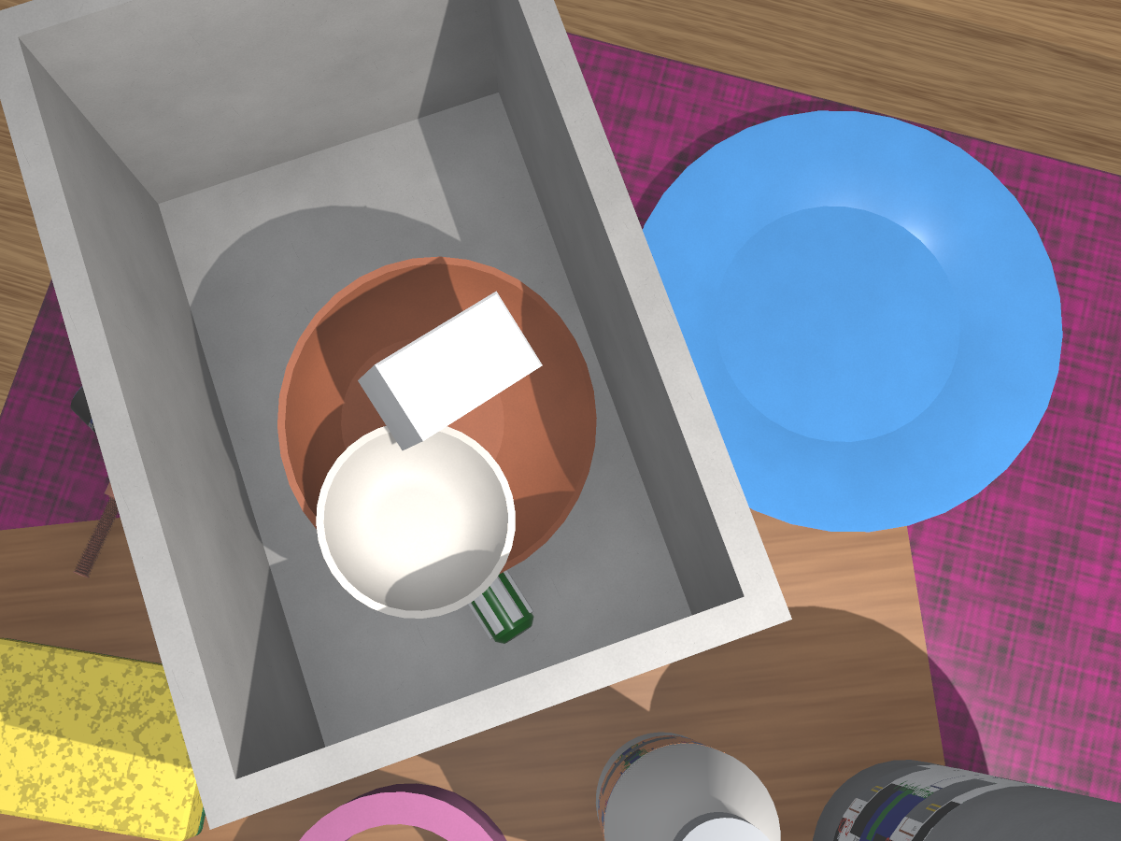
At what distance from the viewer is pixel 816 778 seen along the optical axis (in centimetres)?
58.3

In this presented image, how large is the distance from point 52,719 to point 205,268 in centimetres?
21.8

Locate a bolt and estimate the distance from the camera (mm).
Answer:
[98,535], 596 mm

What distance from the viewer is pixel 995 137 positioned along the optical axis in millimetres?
1364

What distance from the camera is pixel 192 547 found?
0.468 meters

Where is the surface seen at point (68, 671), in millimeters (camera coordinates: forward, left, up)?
(563, 213, -109)

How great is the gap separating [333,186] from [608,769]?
306mm

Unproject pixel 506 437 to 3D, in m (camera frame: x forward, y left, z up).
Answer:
(0.591, 0.024, -0.008)

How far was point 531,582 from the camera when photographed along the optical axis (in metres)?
0.598

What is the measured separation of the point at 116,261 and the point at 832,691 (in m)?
0.360

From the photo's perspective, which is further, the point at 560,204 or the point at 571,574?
the point at 571,574

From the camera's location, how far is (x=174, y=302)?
59.0 cm

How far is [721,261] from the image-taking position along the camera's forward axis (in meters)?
0.626

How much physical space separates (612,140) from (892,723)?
1.010 ft

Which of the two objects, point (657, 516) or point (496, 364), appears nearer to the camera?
point (496, 364)

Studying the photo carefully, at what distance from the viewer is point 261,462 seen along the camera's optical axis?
0.609 meters

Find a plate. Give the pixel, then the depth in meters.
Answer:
(858,316), 0.622 meters

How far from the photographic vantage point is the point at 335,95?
59.3 centimetres

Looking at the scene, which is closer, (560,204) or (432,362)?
(432,362)
